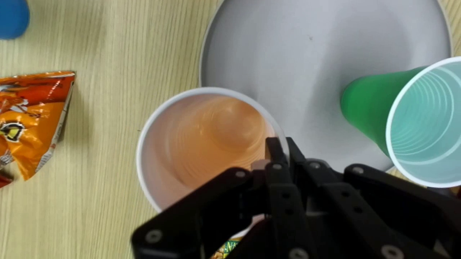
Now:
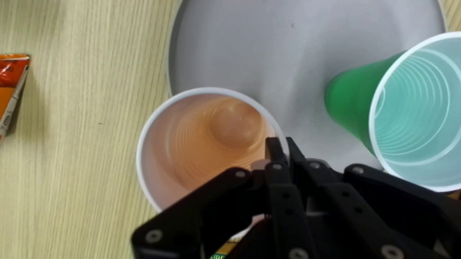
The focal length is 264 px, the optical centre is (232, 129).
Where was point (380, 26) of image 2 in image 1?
[390, 37]
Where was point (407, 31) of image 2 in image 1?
[415, 41]
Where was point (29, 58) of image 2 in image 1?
[74, 74]
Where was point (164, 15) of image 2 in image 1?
[195, 32]
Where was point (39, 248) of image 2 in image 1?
[87, 240]
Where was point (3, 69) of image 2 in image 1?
[54, 86]
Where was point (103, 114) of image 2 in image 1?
[141, 122]
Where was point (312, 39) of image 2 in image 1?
[329, 51]
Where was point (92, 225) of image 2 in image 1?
[133, 219]
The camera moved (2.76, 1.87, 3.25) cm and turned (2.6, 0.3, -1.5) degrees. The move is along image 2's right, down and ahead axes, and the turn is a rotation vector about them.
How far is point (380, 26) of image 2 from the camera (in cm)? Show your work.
Same point in image 1: (390, 37)
Lens distortion: small
Corrected for the turn = (390, 37) rotated by (-2.6, -0.3, 1.5) degrees = (388, 55)
Parallax in y = 55 - 26 = 29 px
Pixels from centre = 55 - 129 = -74 px
Depth = (focal length * move down - pixels from centre * move ahead) / parallax = (264 * 1.87 - (-74) * 3.25) / 29 = (493.68 - (-240.5)) / 29 = 734.18 / 29 = 25.3 cm
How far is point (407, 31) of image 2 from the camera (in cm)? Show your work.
Same point in image 1: (415, 41)
Lens distortion: small
Corrected for the turn = (415, 41) rotated by (-2.6, -0.3, 1.5) degrees = (413, 59)
Parallax in y = 59 - 31 = 28 px
Pixels from centre = 59 - 129 = -70 px
Depth = (focal length * move down - pixels from centre * move ahead) / parallax = (264 * 1.87 - (-70) * 3.25) / 28 = (493.68 - (-227.5)) / 28 = 721.18 / 28 = 25.8 cm
